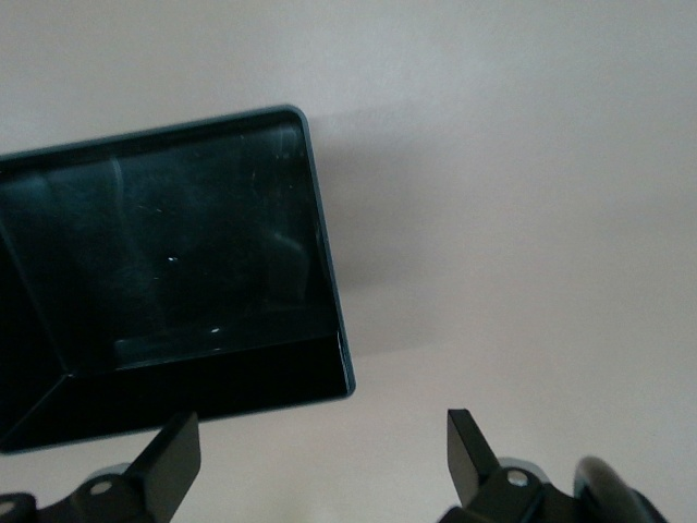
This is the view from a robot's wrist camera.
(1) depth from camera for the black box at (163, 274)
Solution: 16.8 inches
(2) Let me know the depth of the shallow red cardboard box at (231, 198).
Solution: not found
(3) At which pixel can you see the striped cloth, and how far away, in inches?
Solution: not in this picture
